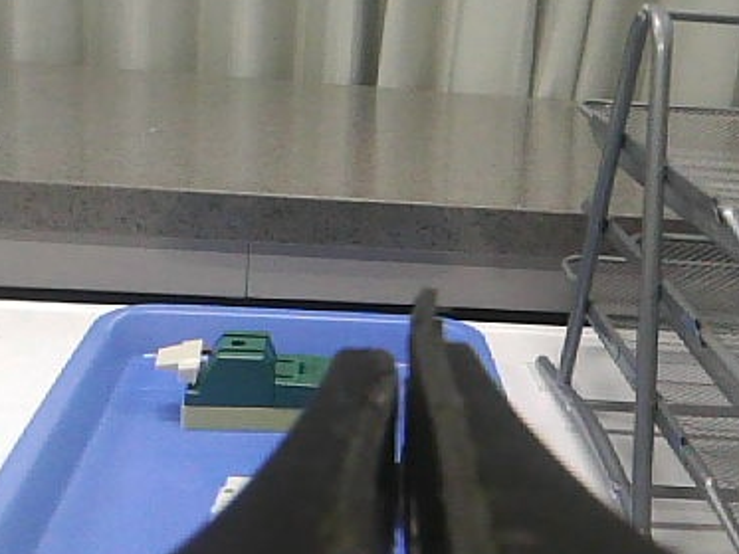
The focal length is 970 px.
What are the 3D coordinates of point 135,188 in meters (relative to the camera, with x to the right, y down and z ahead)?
(-0.175, -0.066, 0.731)

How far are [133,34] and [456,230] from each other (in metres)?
0.621

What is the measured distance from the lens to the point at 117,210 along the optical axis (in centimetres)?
73.7

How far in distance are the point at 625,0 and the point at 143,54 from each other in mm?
608

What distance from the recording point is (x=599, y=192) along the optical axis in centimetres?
57.0

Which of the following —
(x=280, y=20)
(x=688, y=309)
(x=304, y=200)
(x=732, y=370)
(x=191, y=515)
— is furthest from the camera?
(x=280, y=20)

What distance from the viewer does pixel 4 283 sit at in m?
0.763

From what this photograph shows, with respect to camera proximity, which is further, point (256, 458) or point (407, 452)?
point (256, 458)

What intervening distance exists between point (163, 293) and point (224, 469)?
0.255 meters

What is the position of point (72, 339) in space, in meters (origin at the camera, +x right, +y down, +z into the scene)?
(-0.208, 0.043, 0.699)

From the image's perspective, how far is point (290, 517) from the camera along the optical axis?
79 mm

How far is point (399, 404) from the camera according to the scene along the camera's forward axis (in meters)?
0.111

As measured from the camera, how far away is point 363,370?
11.1cm

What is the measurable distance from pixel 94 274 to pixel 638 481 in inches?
17.78

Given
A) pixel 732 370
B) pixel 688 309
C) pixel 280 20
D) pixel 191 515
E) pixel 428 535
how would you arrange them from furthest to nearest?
pixel 280 20
pixel 191 515
pixel 688 309
pixel 732 370
pixel 428 535

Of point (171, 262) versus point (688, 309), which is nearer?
point (688, 309)

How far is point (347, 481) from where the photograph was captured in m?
0.085

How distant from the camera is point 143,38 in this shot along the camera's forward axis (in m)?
1.177

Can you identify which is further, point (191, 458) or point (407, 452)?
point (191, 458)

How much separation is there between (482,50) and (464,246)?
54.3cm

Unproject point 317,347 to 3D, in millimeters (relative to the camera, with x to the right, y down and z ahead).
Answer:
(-36, 48, 686)

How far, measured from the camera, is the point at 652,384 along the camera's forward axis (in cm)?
48.3

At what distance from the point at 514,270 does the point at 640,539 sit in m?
0.694
